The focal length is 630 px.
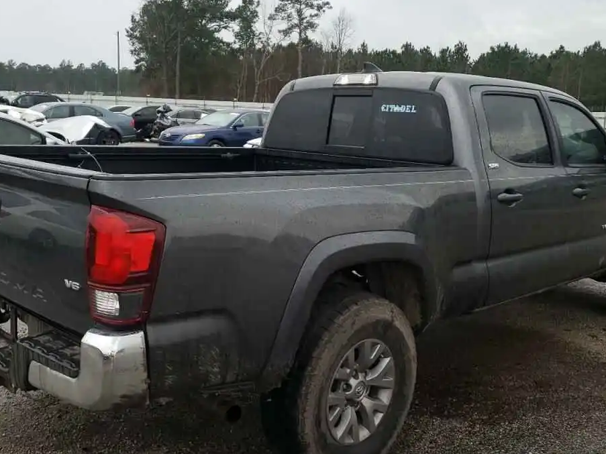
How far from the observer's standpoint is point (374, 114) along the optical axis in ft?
13.2

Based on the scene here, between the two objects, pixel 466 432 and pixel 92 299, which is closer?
pixel 92 299

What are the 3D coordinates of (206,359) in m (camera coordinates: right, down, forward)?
(-0.37, 0.51, 2.42)

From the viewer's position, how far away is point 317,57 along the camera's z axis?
209 feet

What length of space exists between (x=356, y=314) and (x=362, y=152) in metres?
1.48

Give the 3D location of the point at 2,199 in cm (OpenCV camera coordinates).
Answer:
(-127, -12, 264)

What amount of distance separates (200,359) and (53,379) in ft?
1.84

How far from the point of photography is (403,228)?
3055mm

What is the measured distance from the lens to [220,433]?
134 inches

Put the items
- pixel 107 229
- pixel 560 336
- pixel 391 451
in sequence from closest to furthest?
1. pixel 107 229
2. pixel 391 451
3. pixel 560 336

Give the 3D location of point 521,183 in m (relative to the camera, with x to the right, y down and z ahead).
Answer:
(1.31, -0.26, 3.81)

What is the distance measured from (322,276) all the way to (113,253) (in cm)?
91

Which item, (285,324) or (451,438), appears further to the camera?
(451,438)

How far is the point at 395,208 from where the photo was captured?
3037 millimetres

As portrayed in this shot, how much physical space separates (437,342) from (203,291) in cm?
292

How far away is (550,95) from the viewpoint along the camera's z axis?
442 cm

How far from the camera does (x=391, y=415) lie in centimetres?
311

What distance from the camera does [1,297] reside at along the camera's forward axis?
9.18ft

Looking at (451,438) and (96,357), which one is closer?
(96,357)

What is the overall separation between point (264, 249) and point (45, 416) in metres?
1.87

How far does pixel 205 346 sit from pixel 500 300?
2.14m

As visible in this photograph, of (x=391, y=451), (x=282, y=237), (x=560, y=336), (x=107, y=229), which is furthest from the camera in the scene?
(x=560, y=336)

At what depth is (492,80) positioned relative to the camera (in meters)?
4.05
